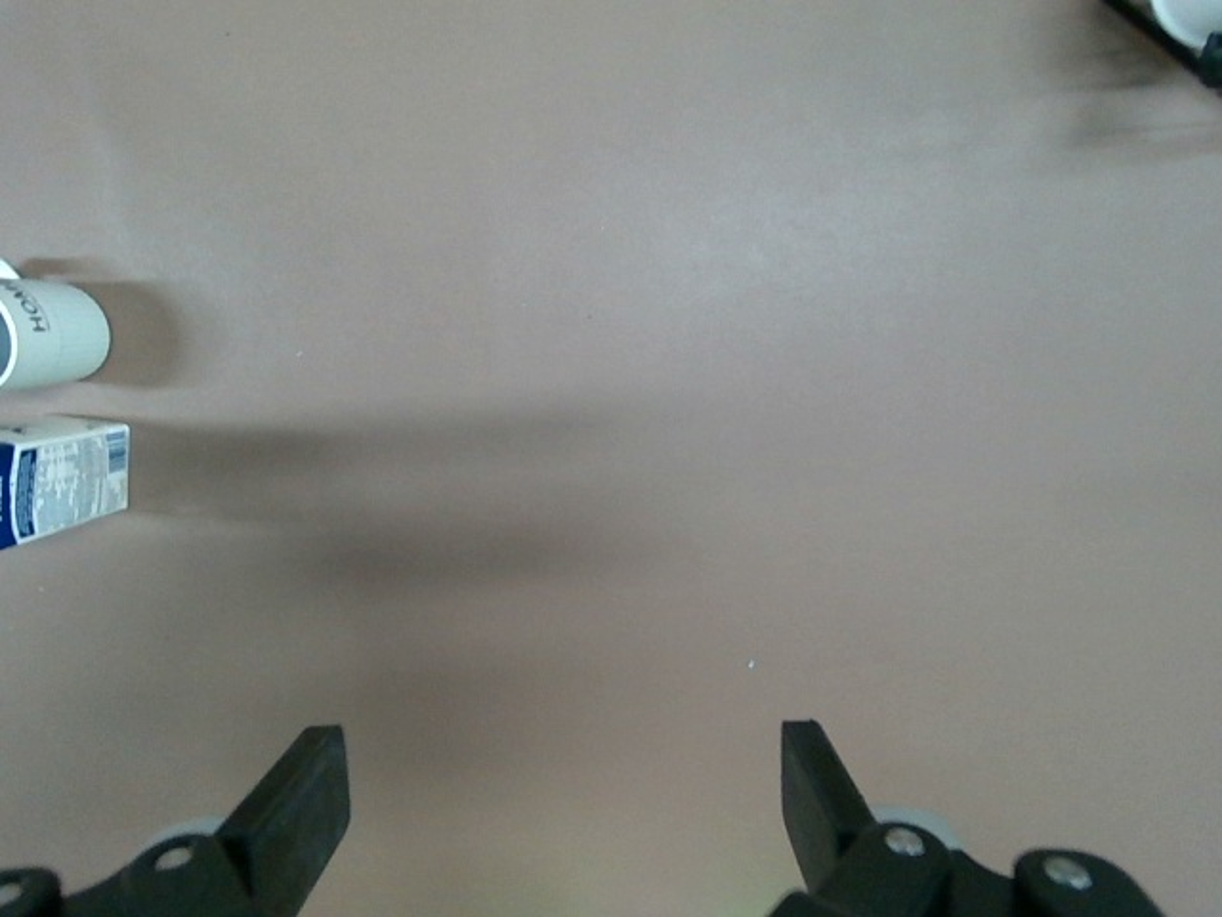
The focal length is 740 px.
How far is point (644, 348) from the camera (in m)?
0.567
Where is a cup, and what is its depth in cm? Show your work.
Position in the image: (56, 335)
Edges: (56, 281), (56, 384)
Apparent size = 384 - 281 = 103 px
Actual size ≈ 7.5 cm
Depth = focal length · actual size / apparent size = 740 · 7.5 / 103 = 53.9 cm
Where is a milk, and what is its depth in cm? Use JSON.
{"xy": [67, 480], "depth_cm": 53.5}
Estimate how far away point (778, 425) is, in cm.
57.4
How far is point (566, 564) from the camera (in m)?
0.605
